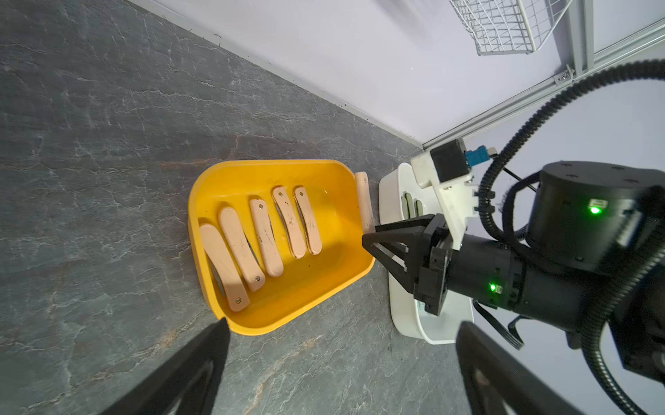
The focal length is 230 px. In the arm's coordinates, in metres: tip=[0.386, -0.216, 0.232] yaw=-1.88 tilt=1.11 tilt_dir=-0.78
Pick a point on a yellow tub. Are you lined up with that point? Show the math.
Yellow tub: at (234, 182)
Spot straight below the gripper: (193, 331)
Offset right in the image ≈ 0.000 m
Offset up in the image ≈ 0.149 m
Image right, in the arm's axes = (cos(yaw), sin(yaw)) = (cos(-1.88), sin(-1.88)) = (-0.304, -0.953)
Image up, in the arm's axes = (-sin(yaw), cos(yaw)) = (0.953, -0.304)
Move = offset right · image right + offset up · image up = 0.000 · (-0.304, -0.953) + 0.149 · (0.953, -0.304) = (0.142, -0.045) m
Target = tip + move = (0.386, -0.216) + (0.142, -0.045) = (0.528, -0.261) m
Length of the move = √(0.142² + (-0.045)²) = 0.149 m
Lined up (within 0.02 m)? 0.149 ≥ 0.02, so no
